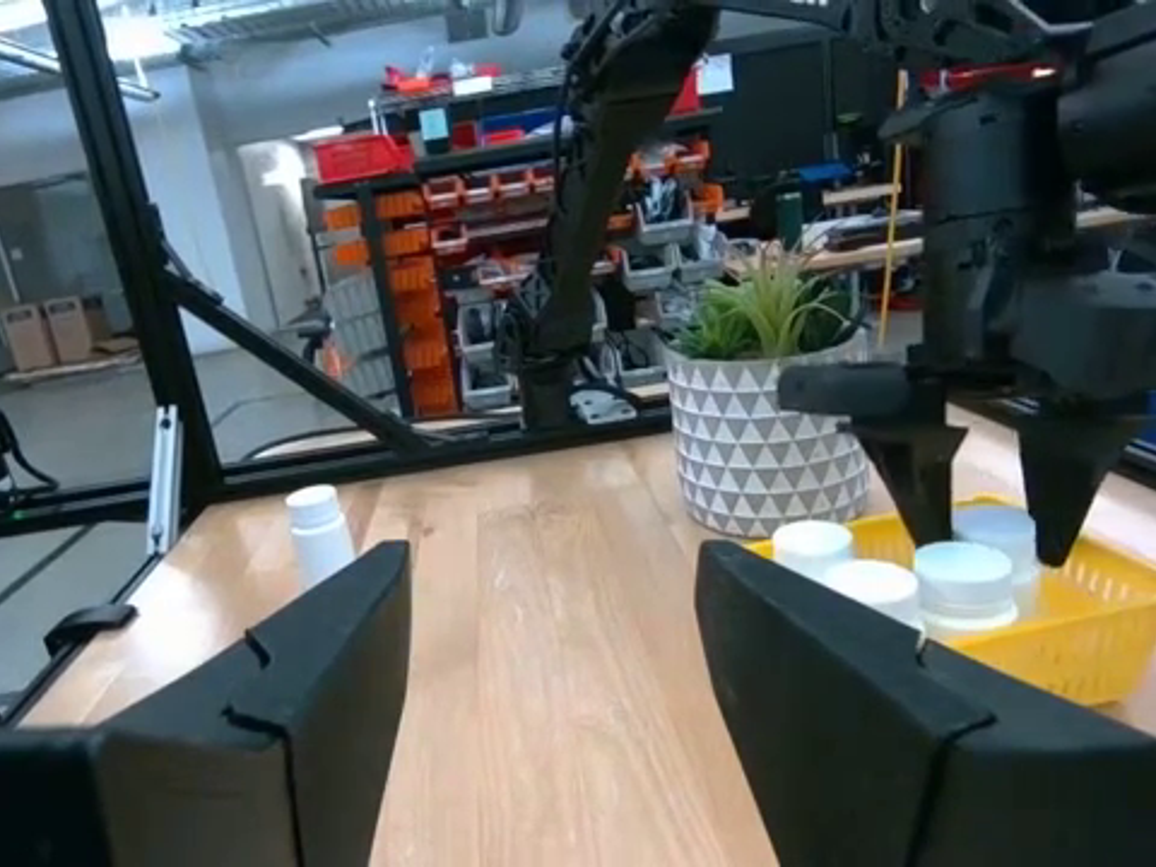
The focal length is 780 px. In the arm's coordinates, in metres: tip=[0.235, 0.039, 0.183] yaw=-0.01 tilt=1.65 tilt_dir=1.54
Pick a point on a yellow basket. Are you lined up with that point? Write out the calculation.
Yellow basket: at (1080, 649)
Spot straight below the gripper: below the picture
Gap right in the picture: about 0.206 m
Gap up in the picture: about 0.174 m
Picture right, in the arm's axes = (cos(yaw), sin(yaw)) = (cos(-0.01), sin(-0.01)) = (1.000, -0.010)
Picture up, in the arm's axes = (-sin(yaw), cos(yaw)) = (0.010, 1.000)
Move = gap right * picture right + gap up * picture up = 0.206 * (1.000, -0.010) + 0.174 * (0.010, 1.000) = (0.208, 0.172) m
Goal = tip + move = (0.235, 0.039) + (0.208, 0.172) = (0.443, 0.211) m
Length of the move = sqrt(0.208^2 + 0.172^2) = 0.270 m
Lined up (within 0.02 m)? 0.270 >= 0.02, so no
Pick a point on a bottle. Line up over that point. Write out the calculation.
Bottle: at (962, 569)
Spot straight below the gripper: below the picture
Gap right in the picture: about 0.173 m
Gap up in the picture: about 0.199 m
Picture right, in the arm's axes = (cos(yaw), sin(yaw)) = (cos(-0.01), sin(-0.01)) = (1.000, -0.010)
Picture up, in the arm's axes = (-sin(yaw), cos(yaw)) = (0.010, 1.000)
Move = gap right * picture right + gap up * picture up = 0.173 * (1.000, -0.010) + 0.199 * (0.010, 1.000) = (0.175, 0.197) m
Goal = tip + move = (0.235, 0.039) + (0.175, 0.197) = (0.410, 0.236) m
Length of the move = sqrt(0.175^2 + 0.197^2) = 0.264 m
Lined up already (within 0.02 m)? 0.264 >= 0.02, so no
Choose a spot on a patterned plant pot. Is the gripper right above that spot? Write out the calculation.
Patterned plant pot: at (769, 466)
Spot straight below the gripper: below the picture
Gap right in the picture: about 0.157 m
Gap up in the picture: about 0.385 m
Picture right, in the arm's axes = (cos(yaw), sin(yaw)) = (cos(-0.01), sin(-0.01)) = (1.000, -0.010)
Picture up, in the arm's axes = (-sin(yaw), cos(yaw)) = (0.010, 1.000)
Move = gap right * picture right + gap up * picture up = 0.157 * (1.000, -0.010) + 0.385 * (0.010, 1.000) = (0.161, 0.383) m
Goal = tip + move = (0.235, 0.039) + (0.161, 0.383) = (0.396, 0.422) m
Length of the move = sqrt(0.161^2 + 0.383^2) = 0.415 m
Lined up (within 0.02 m)? 0.415 >= 0.02, so no
